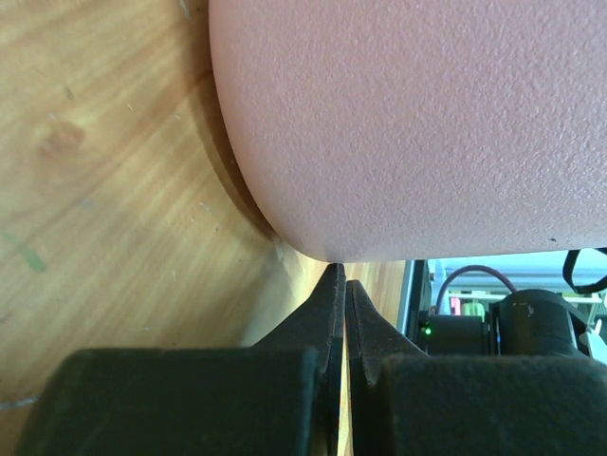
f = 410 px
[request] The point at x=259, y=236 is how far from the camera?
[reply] ~0.134m
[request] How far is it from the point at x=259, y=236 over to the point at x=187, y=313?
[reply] ~0.039m
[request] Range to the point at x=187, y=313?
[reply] ~0.102m
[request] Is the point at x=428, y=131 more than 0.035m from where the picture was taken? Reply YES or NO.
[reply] YES
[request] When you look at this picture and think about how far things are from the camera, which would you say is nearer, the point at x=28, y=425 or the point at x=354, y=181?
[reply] The point at x=28, y=425
